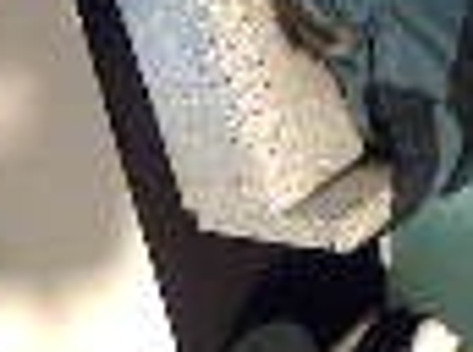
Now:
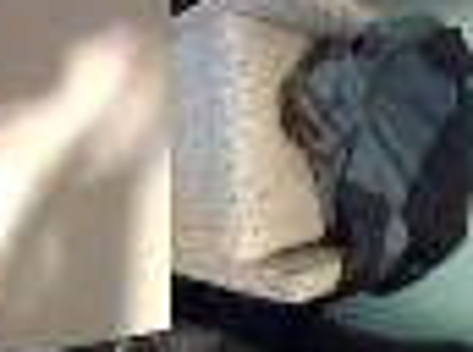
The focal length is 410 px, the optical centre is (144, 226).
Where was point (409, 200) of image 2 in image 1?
[454, 87]
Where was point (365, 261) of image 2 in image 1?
[418, 174]
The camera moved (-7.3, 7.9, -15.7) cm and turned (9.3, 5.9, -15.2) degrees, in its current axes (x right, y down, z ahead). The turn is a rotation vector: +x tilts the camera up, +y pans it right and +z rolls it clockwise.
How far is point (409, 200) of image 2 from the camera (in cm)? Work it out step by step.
Same point in image 1: (454, 87)
Lens distortion: too large to triangulate
Depth ≈ 107.5 cm
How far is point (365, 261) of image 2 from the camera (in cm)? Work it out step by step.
Same point in image 1: (418, 174)
Lens distortion: too large to triangulate
Depth ≈ 98.2 cm
